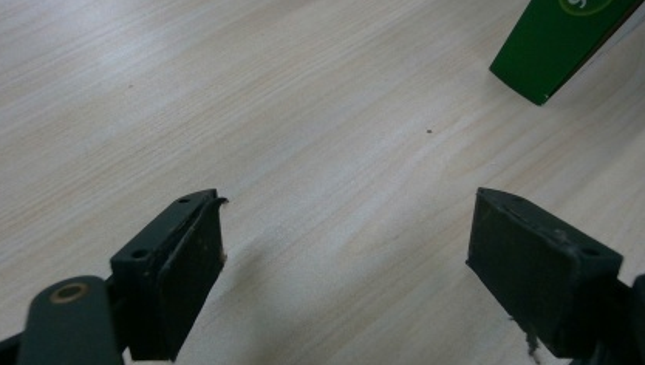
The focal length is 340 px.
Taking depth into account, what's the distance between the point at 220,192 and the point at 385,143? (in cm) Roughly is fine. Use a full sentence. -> Taking depth into account, the point at 220,192 and the point at 385,143 are 7 centimeters apart.
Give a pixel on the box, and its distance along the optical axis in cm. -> 560,39, 12 centimeters
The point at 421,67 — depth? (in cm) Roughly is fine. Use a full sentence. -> The depth of the point at 421,67 is 15 centimeters.
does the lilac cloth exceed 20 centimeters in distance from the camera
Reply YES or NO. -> I don't see the lilac cloth anywhere in the frame.
